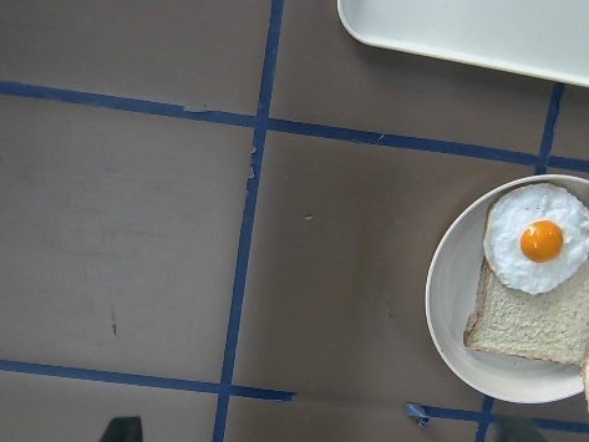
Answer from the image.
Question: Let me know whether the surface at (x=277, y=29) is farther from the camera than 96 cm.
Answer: no

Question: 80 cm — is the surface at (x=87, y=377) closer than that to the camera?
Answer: yes

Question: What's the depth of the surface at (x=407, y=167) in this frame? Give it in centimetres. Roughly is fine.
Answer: 49 cm

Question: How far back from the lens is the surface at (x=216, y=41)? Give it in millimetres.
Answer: 462 mm

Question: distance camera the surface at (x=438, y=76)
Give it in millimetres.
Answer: 479 mm

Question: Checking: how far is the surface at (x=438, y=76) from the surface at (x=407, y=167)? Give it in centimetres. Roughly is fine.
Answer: 8 cm

